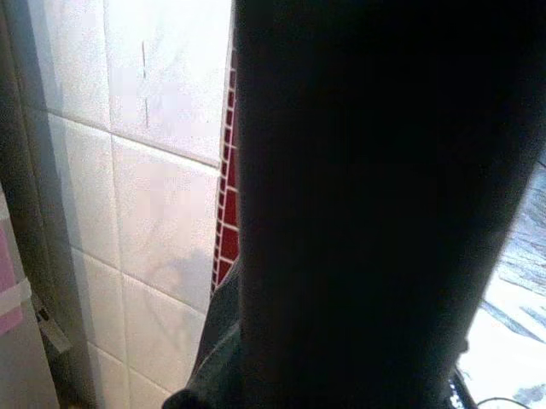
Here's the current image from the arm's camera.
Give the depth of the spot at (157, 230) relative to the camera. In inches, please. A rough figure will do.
Close to 17 inches.
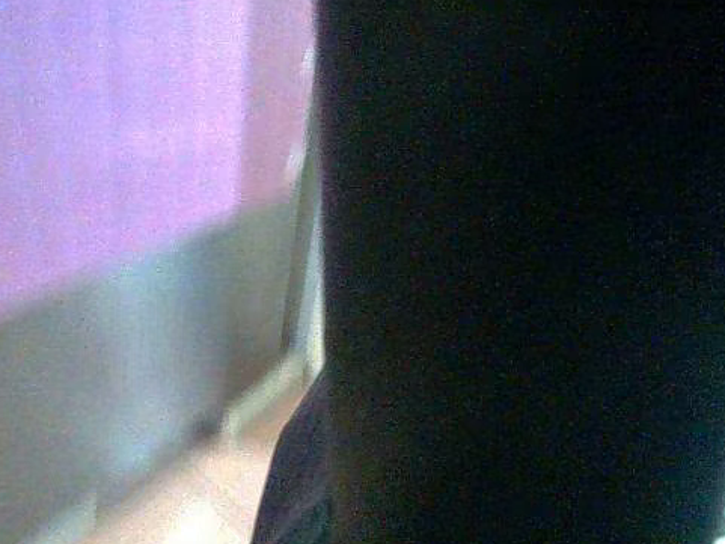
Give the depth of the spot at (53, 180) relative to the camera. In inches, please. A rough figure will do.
Close to 20 inches.
